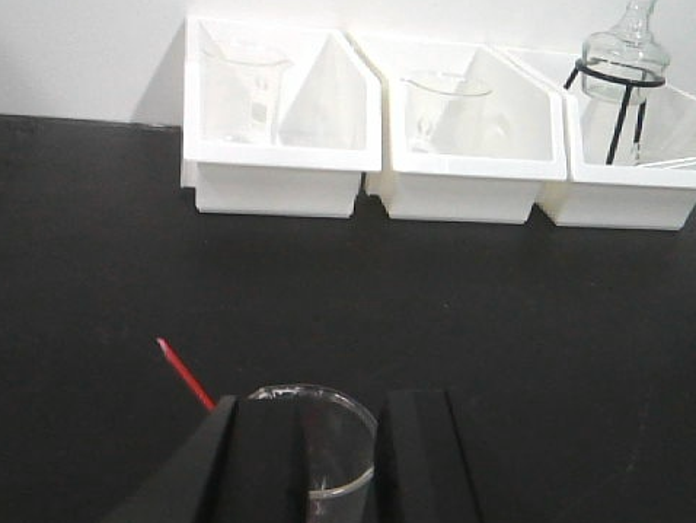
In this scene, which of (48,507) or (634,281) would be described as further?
(634,281)

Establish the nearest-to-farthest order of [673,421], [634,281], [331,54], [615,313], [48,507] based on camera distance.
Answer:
[48,507] → [673,421] → [615,313] → [634,281] → [331,54]

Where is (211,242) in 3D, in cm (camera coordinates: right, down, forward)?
(-10.0, -1.4, 52.9)

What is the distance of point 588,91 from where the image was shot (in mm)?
652

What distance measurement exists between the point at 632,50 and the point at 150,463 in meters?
0.531

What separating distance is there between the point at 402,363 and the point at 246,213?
8.12 inches

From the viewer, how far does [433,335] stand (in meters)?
0.465

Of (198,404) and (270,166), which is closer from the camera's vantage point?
(198,404)

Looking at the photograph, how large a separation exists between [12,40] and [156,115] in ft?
0.467

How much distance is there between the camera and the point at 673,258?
619mm

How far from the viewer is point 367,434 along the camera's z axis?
0.901ft

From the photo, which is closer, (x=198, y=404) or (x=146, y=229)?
(x=198, y=404)

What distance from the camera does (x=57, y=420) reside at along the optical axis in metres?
0.352

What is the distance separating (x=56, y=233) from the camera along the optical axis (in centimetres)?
50.7

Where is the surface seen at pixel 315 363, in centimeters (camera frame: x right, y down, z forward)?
(-1.9, 6.0, 42.2)

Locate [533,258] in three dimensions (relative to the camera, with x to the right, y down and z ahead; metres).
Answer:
(0.149, -0.002, 0.579)

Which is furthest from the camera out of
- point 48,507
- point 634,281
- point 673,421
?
point 634,281

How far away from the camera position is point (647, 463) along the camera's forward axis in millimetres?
388

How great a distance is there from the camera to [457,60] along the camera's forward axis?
75.2cm

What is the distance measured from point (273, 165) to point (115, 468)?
0.885ft

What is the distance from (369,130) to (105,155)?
0.244 metres

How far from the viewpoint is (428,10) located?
0.733 meters

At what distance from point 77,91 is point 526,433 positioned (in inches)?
21.00
